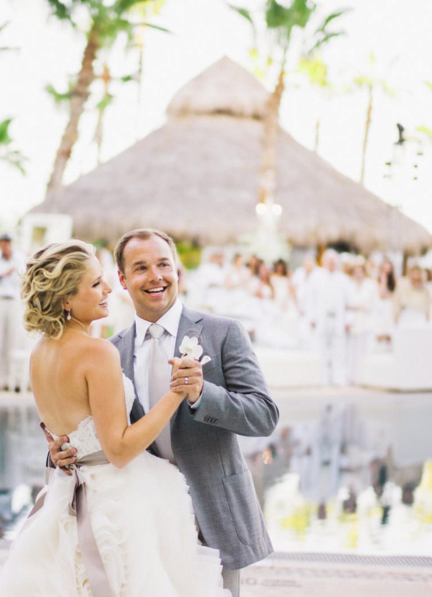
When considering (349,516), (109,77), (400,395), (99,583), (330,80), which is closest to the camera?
(99,583)

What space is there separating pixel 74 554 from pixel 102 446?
0.37 metres

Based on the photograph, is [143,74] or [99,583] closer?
[99,583]

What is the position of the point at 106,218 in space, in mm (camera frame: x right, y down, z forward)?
(-3655, -2673, 27141)

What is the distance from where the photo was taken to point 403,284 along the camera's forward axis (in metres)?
15.2

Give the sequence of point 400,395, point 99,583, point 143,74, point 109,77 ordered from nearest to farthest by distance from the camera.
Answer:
1. point 99,583
2. point 400,395
3. point 109,77
4. point 143,74

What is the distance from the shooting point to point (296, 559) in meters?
4.71

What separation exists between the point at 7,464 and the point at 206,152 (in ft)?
79.9

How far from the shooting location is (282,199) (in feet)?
96.5

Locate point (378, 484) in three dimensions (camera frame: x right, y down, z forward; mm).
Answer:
(1394, 1597, 7000)

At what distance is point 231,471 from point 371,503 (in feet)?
12.0

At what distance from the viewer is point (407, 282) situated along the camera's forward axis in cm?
1513

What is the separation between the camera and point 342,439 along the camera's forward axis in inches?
356

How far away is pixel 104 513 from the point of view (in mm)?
2607

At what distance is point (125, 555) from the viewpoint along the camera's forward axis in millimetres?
2582

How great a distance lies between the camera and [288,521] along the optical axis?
5.70 m

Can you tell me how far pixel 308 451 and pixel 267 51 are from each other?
21012mm

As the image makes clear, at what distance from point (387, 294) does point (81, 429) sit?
50.7ft

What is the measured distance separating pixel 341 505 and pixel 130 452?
13.3ft

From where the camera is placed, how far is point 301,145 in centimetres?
3203

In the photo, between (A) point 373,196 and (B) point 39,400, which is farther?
(A) point 373,196

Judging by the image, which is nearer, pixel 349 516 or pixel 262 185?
pixel 349 516

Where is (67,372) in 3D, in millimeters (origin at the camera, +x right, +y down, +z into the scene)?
(-466, 234, 2559)
